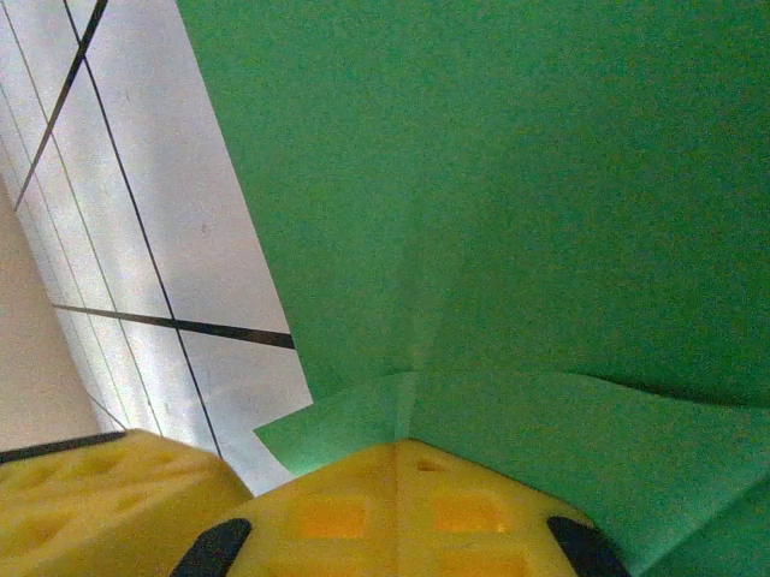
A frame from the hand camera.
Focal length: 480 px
Tell me the sideways offset of the green sheet at pixel x=493, y=186 relative to the end effector. Measure in millimetres. Roughly is fine. Digits only. Use signs: + is right.
Answer: 12
Could you estimate how far the green sheet at pixel x=493, y=186 is from the camera (millimetres)? Roughly is fine. Digits only.
Answer: 60
in gripper-cam coordinates, is the green sheet at pixel x=493, y=186 an up move or a down move?
Answer: up
